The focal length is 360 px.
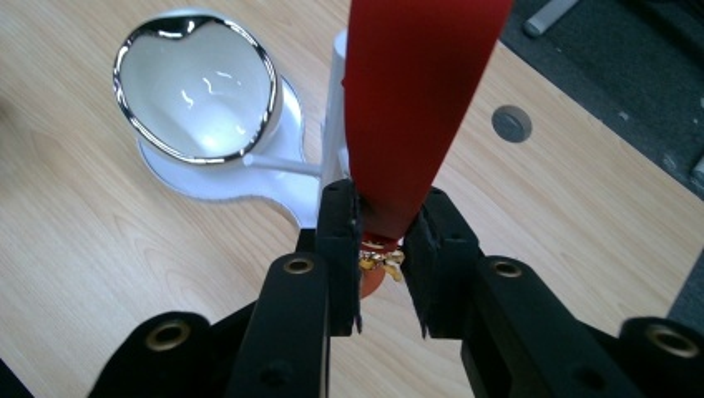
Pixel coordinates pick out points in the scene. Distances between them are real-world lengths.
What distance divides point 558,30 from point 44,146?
150.6 centimetres

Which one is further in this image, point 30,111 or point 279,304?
point 30,111

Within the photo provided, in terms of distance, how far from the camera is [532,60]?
124.7 centimetres

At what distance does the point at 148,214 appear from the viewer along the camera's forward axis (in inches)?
13.77

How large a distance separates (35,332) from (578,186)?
55.5 centimetres

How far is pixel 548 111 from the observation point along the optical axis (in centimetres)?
42.6

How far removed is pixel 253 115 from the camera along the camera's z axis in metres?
0.363

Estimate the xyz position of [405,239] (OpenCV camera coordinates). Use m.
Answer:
(0.015, 0.012, 0.102)

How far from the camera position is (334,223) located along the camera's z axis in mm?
82

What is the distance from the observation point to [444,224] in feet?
0.272

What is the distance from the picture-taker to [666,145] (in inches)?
48.32

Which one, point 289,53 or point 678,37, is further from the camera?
point 678,37

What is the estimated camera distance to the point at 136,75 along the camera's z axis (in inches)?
11.32

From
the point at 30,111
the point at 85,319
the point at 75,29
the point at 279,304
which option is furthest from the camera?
the point at 75,29

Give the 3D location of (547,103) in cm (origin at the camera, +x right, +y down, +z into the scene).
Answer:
(23.3, -11.3, 42.8)

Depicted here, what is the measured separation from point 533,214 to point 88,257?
448 millimetres

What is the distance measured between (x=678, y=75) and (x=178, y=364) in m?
1.787

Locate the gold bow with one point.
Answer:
[381, 262]
